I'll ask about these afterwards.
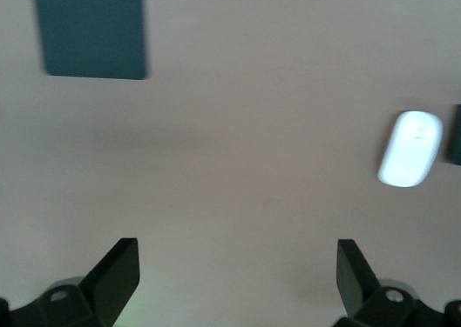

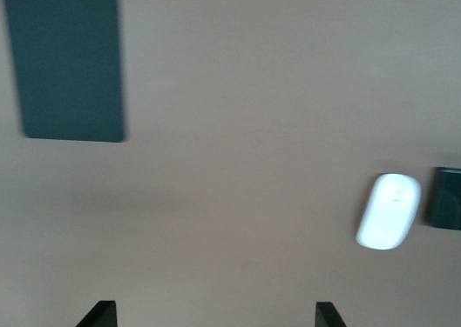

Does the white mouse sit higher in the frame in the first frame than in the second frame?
Yes

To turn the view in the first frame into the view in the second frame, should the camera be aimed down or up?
Up

